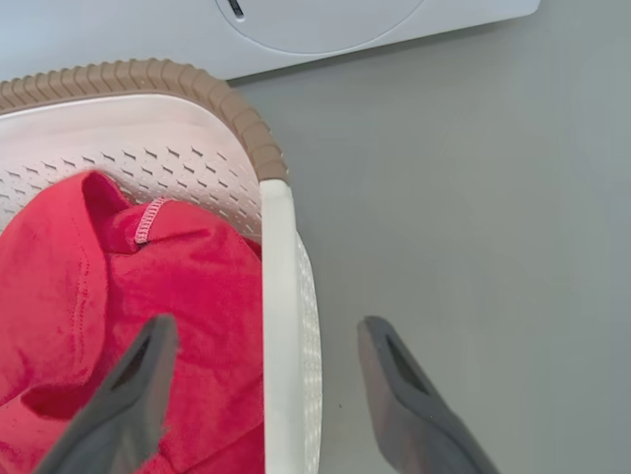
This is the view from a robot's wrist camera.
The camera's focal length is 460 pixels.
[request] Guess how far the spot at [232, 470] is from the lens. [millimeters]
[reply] 206 millimeters.
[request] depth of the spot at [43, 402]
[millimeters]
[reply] 184 millimeters.
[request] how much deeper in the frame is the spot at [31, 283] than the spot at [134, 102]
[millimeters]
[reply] 50 millimeters.
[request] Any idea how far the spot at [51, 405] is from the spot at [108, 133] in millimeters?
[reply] 120 millimeters.
